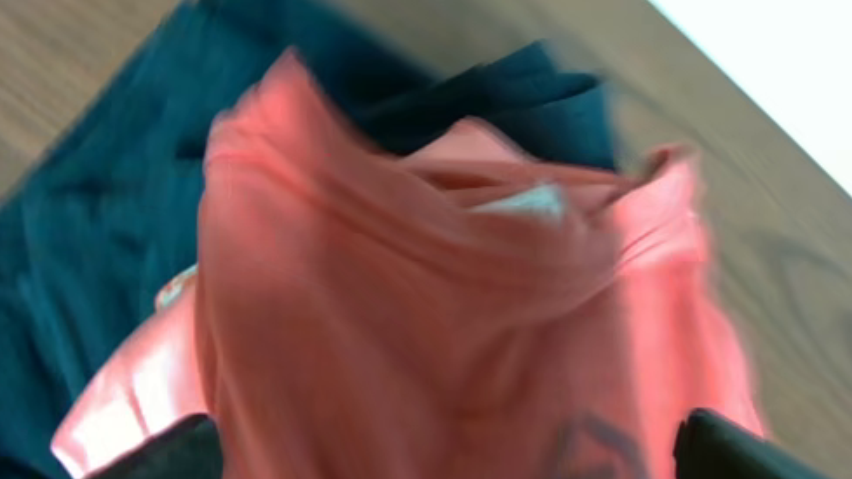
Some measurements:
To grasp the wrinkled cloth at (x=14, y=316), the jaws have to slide left.
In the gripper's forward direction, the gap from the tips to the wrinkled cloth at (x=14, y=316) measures 14.4 centimeters.
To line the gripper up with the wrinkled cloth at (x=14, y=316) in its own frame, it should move 19.9 centimeters to the left and 7.2 centimeters down.
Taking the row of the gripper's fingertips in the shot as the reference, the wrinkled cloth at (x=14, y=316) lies above it.
